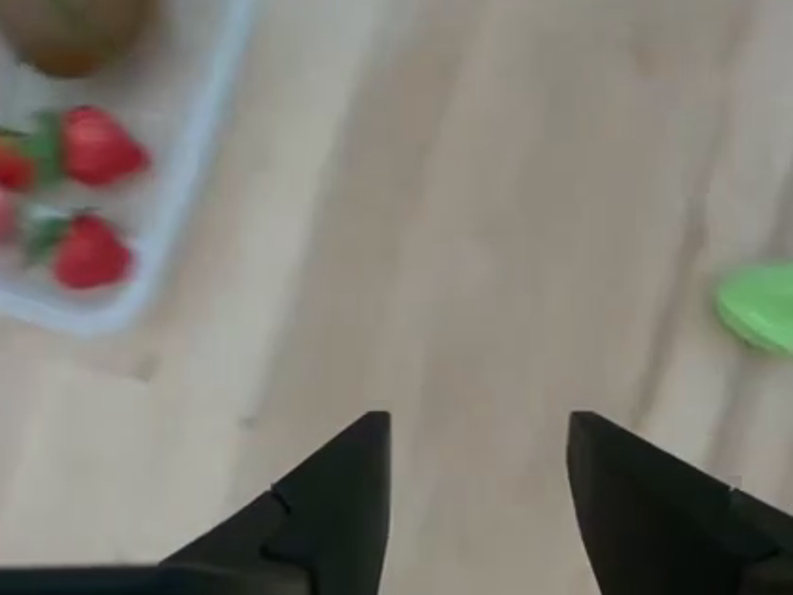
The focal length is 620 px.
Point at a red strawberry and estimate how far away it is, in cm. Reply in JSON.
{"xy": [106, 158], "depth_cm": 25.5}
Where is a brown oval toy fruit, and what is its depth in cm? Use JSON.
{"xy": [69, 29], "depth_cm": 23.4}
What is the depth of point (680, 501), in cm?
7.1
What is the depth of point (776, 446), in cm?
33.4
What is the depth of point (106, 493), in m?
0.280
